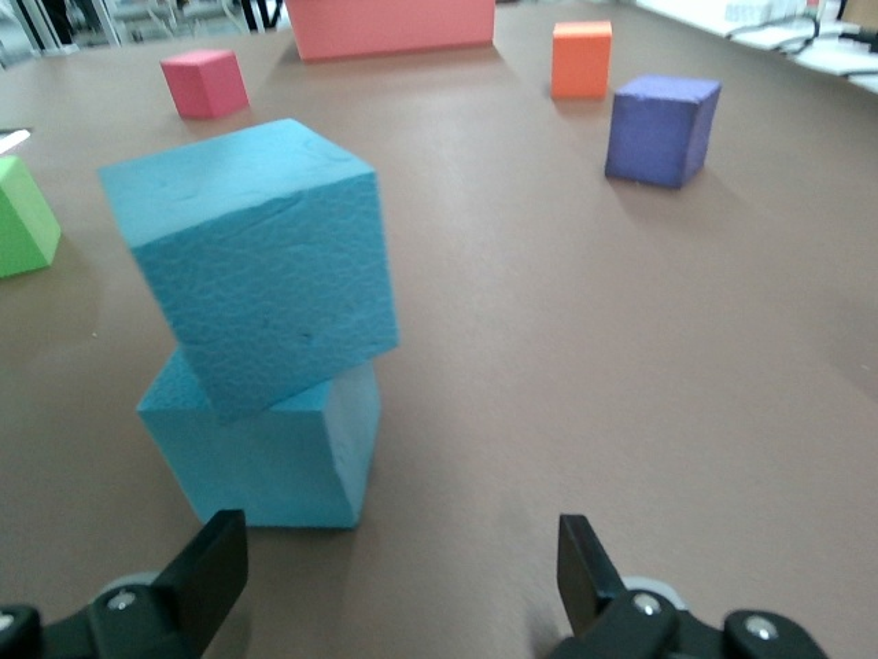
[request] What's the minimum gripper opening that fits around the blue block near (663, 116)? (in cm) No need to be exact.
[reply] 7 centimeters.
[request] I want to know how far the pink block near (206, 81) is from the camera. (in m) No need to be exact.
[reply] 0.59 meters.
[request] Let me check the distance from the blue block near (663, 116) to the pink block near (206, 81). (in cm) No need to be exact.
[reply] 49 centimeters.
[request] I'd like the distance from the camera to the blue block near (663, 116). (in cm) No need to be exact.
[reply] 37 centimeters.
